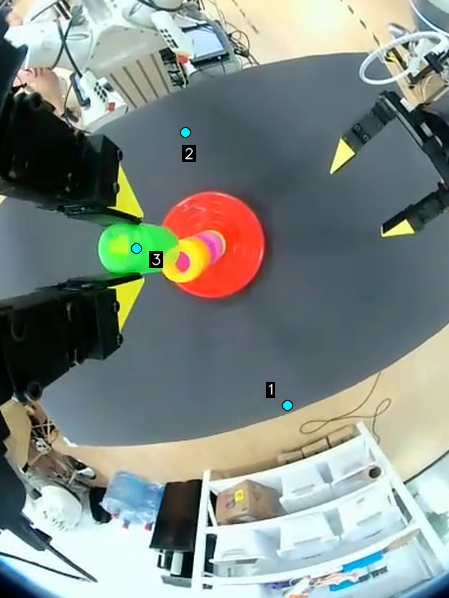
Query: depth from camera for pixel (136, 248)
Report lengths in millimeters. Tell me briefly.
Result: Roughly 102 mm from the viewpoint.
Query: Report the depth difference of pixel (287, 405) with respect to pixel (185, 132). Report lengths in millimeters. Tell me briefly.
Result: It's 127 mm farther away.
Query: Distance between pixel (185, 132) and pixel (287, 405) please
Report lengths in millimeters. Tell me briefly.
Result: I get 561 mm.
